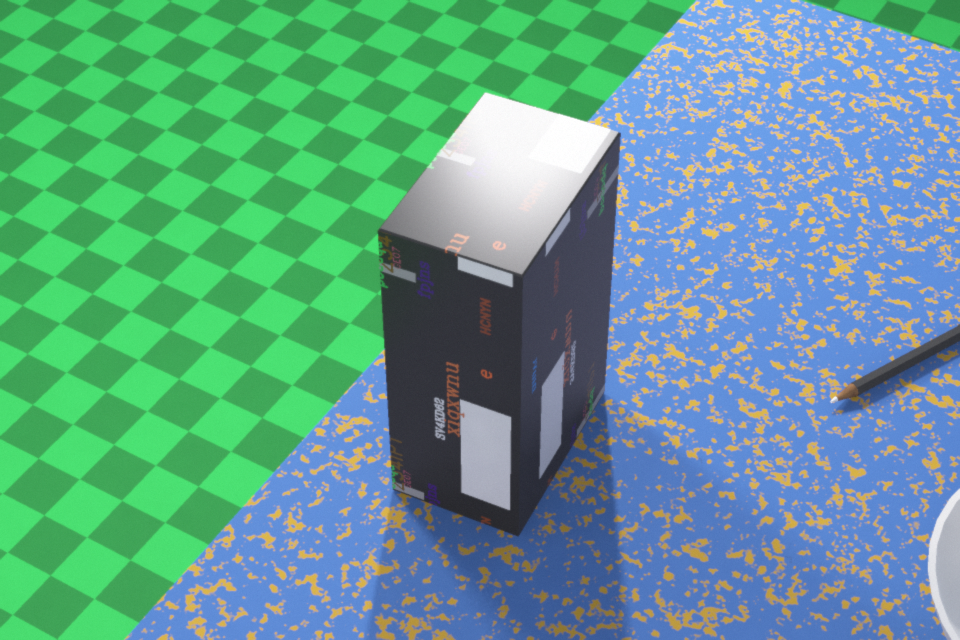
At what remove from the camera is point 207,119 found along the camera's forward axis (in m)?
2.020

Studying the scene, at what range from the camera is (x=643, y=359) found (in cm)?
90.1

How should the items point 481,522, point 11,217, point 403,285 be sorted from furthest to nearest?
1. point 11,217
2. point 481,522
3. point 403,285

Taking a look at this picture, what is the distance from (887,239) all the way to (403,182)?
1030 mm

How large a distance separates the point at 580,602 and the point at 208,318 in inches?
41.57

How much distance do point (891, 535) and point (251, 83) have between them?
136.3cm

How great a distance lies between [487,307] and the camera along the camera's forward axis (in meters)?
0.732

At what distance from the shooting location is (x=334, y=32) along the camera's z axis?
2.132m

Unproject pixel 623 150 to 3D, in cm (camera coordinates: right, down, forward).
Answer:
(7.8, -9.2, 101.3)

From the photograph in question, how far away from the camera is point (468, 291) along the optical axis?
28.78 inches

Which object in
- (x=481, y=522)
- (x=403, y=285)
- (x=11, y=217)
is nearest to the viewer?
(x=403, y=285)

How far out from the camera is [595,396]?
2.858ft

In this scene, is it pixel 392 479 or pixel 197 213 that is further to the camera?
pixel 197 213

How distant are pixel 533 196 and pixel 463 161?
36 millimetres

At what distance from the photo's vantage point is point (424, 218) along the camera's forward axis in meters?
0.735

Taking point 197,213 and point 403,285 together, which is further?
point 197,213

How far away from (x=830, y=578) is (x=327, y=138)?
4.159 feet

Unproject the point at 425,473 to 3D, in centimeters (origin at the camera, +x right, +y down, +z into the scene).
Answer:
(-2.4, 6.8, 82.3)

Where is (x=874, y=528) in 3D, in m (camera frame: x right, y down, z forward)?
(0.175, 0.092, 0.826)

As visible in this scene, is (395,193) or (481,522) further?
(395,193)

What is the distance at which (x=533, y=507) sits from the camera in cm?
83.0

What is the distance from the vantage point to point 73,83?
6.778 ft

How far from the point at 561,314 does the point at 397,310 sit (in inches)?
2.75
